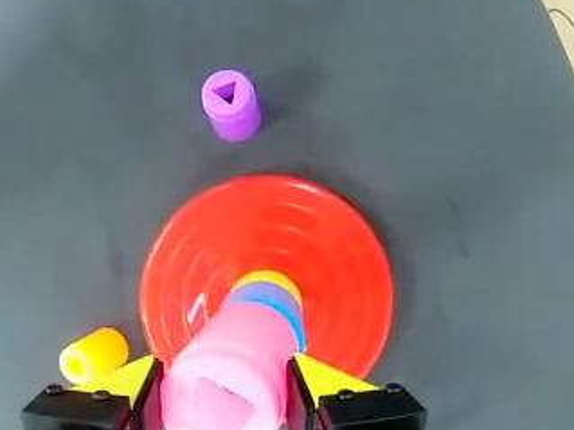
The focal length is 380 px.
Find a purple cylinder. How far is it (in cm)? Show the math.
Position in the image: (233, 110)
Edge pixels: (206, 113), (256, 98)
Span in the image = sqrt((256 - 206)^2 + (113 - 98)^2) = 52 px
Actual span ≈ 3.1 cm
Depth = focal length * actual span / span in the image = 380 * 3.1 / 52 = 22.7 cm
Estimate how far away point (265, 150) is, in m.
0.263
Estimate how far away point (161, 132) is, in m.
0.274
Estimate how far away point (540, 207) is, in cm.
23.1
